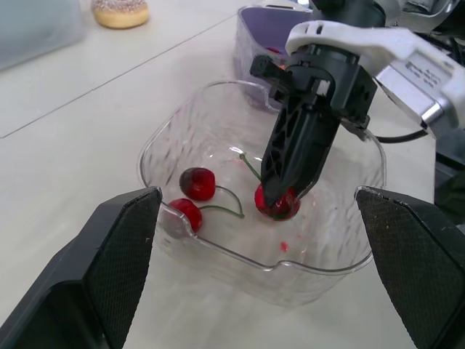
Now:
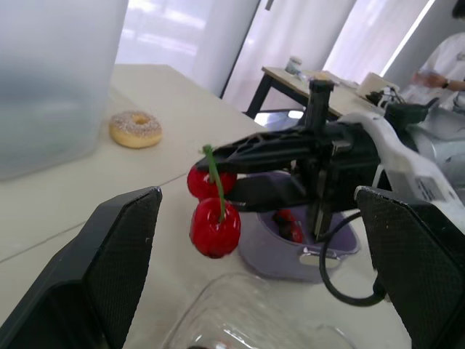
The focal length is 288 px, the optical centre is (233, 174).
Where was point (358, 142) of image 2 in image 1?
moved
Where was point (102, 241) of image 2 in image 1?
on the gripper
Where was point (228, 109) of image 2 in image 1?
out of view
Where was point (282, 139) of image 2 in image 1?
moved
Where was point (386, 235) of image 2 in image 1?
on the gripper
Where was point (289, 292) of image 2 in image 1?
hidden
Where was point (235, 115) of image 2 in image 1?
out of view
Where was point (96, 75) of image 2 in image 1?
out of view
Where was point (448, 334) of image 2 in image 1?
on the gripper
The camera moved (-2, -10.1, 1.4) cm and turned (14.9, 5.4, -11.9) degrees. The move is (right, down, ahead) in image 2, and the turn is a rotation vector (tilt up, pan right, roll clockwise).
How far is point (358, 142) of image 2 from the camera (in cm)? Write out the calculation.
In image 1: it moved, so can't triangulate
Depth ≈ 16.6 cm
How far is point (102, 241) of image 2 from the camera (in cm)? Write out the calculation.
In image 1: it moves with the camera, so can't triangulate
Depth ≈ 6.2 cm
